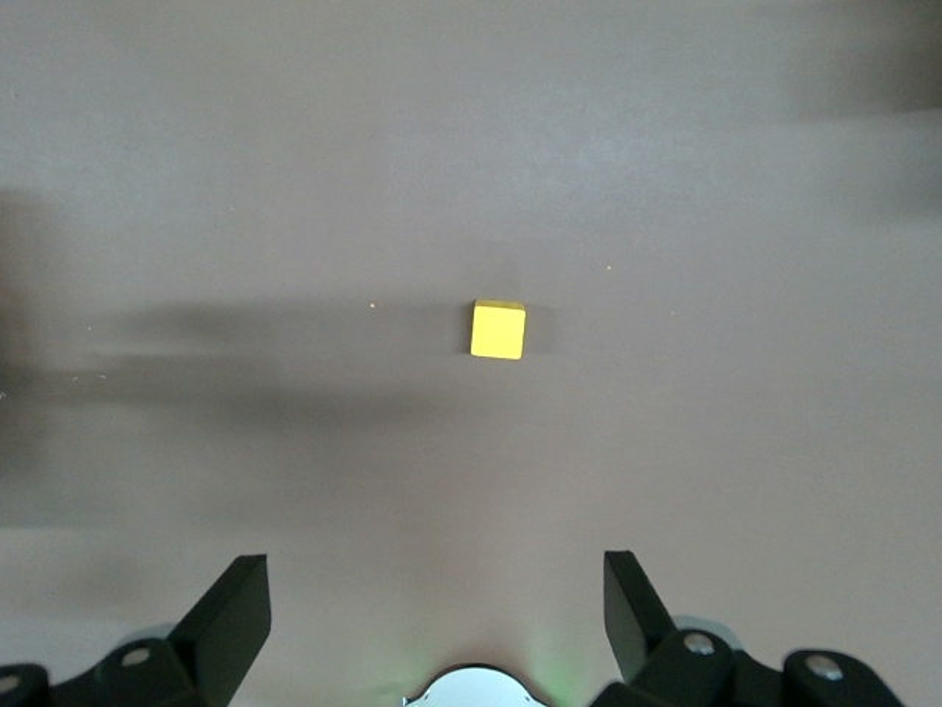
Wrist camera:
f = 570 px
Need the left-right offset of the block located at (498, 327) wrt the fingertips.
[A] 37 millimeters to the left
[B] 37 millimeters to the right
B
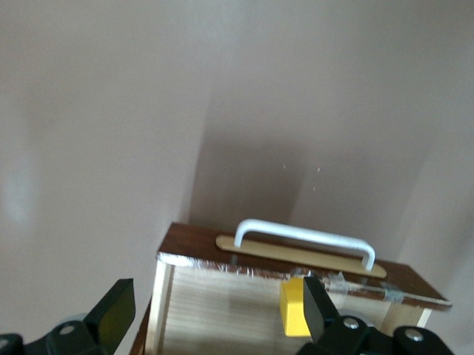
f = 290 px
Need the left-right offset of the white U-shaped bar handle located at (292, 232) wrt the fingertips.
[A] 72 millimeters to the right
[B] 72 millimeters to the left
A
